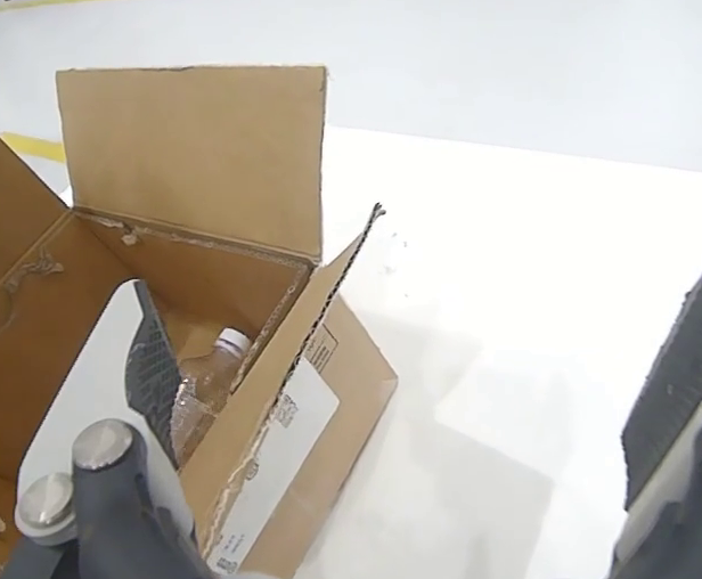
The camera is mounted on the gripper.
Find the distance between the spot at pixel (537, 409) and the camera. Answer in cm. 40.4 cm.
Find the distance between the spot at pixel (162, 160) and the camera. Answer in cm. 42.9 cm.
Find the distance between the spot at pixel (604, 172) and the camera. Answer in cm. 50.7 cm.
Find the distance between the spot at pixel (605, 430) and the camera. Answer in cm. 37.4 cm.
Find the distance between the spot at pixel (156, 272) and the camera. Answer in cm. 55.0 cm.
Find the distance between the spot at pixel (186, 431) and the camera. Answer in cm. 49.2 cm.
